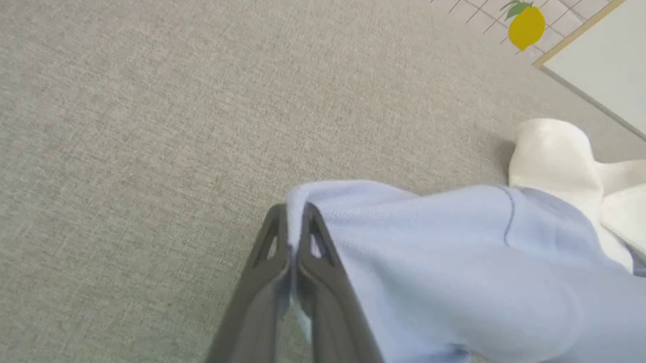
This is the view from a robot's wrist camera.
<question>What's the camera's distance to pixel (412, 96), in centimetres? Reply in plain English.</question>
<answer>Depth: 24.5 centimeters.</answer>
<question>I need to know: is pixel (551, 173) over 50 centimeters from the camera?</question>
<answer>no</answer>
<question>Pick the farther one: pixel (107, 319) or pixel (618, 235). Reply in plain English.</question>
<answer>Pixel (618, 235).</answer>
